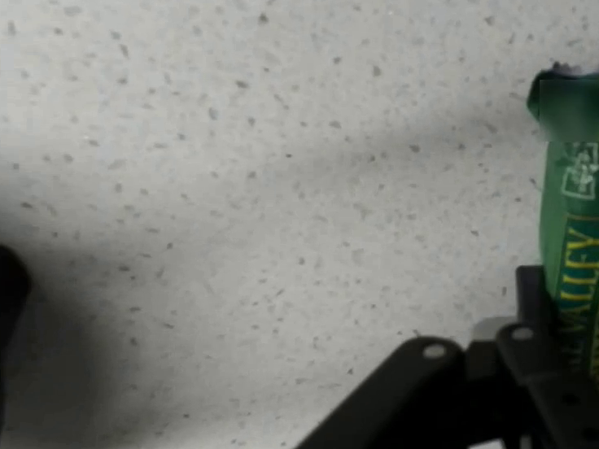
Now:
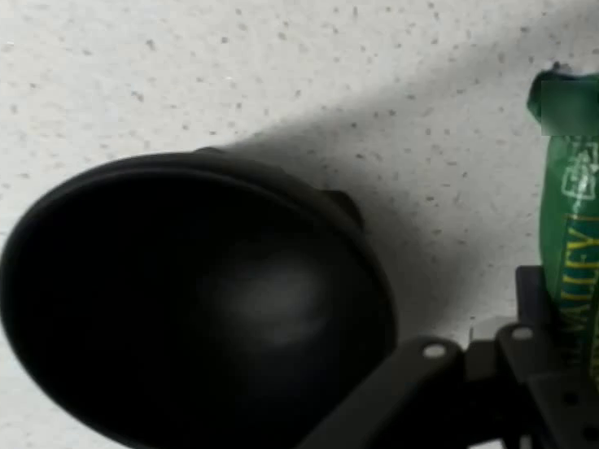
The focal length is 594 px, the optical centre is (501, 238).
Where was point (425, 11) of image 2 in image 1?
[107, 42]
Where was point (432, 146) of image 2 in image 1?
[124, 207]
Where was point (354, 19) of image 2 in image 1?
[9, 36]
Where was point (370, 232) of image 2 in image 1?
[45, 298]
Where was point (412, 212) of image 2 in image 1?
[100, 282]
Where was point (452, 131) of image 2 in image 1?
[151, 192]
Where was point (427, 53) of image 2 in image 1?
[113, 93]
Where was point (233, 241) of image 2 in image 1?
out of view
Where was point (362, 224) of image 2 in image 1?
[31, 288]
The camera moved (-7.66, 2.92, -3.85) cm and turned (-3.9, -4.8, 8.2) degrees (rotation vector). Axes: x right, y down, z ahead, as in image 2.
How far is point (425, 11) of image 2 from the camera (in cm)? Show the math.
Match in image 1: (107, 42)
Lens distortion: small
With the camera's turn undone = (107, 42) rotated by (3.9, 4.8, -8.2) degrees = (142, 61)
Shift in x = 142 - 425 = -283 px
Pixels from centre = 142 - 501 = -359 px
Depth = (focal length × move right - pixels from centre × move ahead) / shift = (594 × (-7.66) - (-359) × (-3.85)) / (-283) = (-4550.04 - 1382.15) / (-283) = -5932.19 / (-283) = 21.0 cm
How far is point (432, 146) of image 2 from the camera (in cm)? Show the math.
Match in image 1: (124, 207)
Lens distortion: small
With the camera's turn undone = (124, 207) rotated by (3.9, 4.8, -8.2) degrees = (186, 217)
Shift in x = 186 - 432 = -246 px
Pixels from centre = 186 - 501 = -315 px
Depth = (focal length × move right - pixels from centre × move ahead) / shift = (594 × (-7.66) - (-315) × (-3.85)) / (-246) = (-4550.04 - 1212.75) / (-246) = -5762.79 / (-246) = 23.4 cm
